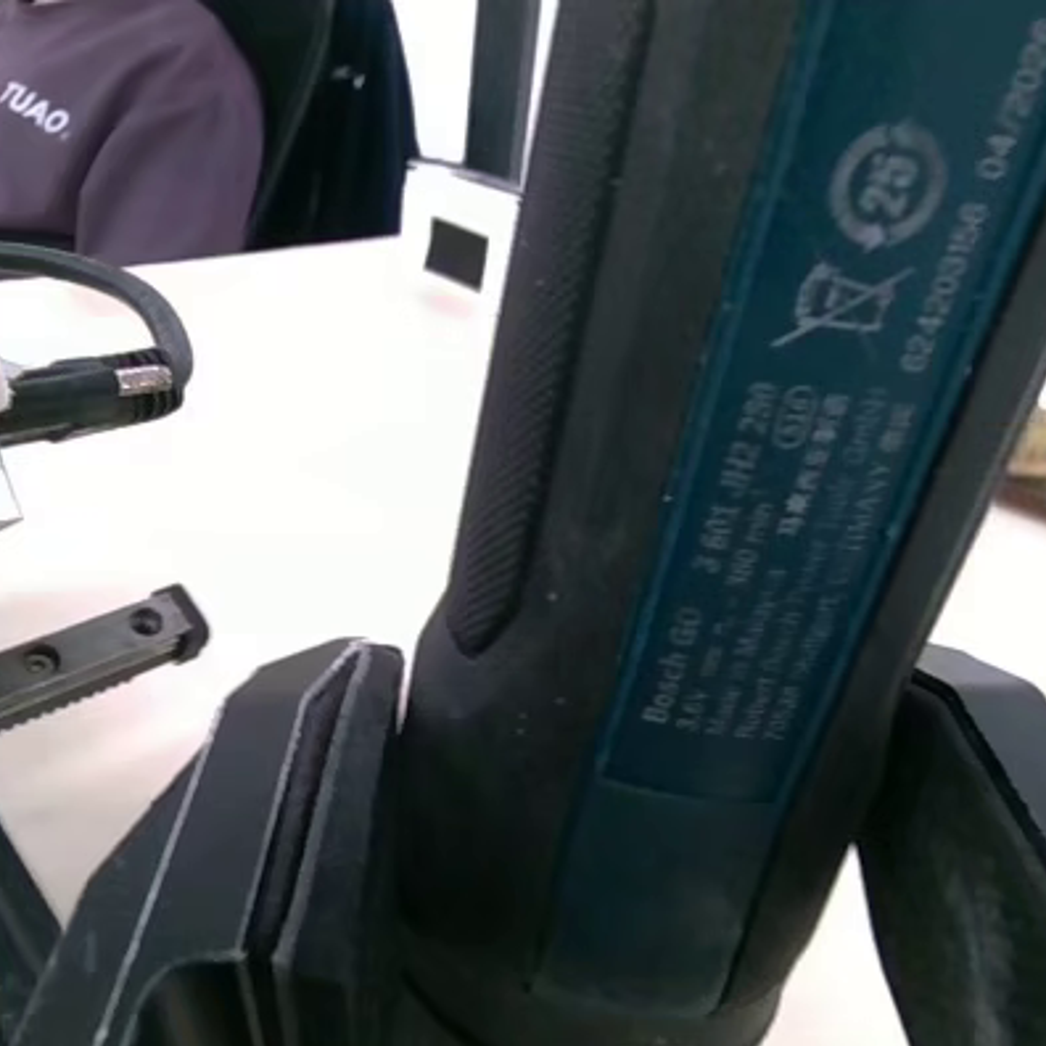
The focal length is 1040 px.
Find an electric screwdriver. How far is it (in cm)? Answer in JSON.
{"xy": [817, 223], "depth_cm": 5.7}
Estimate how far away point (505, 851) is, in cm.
7.6
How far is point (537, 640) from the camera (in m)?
0.068
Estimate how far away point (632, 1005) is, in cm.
8.0
